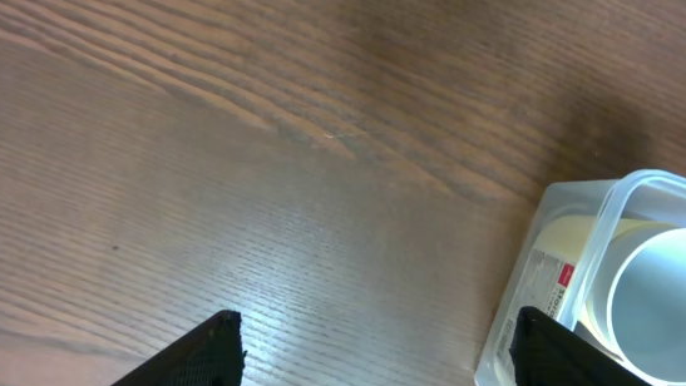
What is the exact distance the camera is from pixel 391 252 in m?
0.294

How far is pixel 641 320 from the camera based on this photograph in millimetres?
227

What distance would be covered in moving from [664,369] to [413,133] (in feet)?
0.641

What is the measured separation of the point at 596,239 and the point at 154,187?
276mm

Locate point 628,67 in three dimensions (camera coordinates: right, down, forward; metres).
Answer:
(0.211, -0.093, 0.284)

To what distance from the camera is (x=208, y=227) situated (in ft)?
0.960

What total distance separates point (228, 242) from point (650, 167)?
316mm

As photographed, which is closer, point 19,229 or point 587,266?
point 587,266

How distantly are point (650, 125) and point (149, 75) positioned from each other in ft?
1.191

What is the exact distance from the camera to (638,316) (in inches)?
9.03

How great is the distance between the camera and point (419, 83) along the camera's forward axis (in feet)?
0.936

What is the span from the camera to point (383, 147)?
0.289 metres

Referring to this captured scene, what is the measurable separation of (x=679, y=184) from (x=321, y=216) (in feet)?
0.685

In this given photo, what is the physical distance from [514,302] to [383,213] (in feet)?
0.354

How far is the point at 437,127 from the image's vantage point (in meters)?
0.288

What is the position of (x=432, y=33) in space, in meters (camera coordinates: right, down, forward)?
(0.063, -0.113, 0.283)

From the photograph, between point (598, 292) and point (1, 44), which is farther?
point (1, 44)

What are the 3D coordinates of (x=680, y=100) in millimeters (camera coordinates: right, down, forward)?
(253, -69, 286)

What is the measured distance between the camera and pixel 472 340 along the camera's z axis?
0.978 ft

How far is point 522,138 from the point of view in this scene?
0.288m
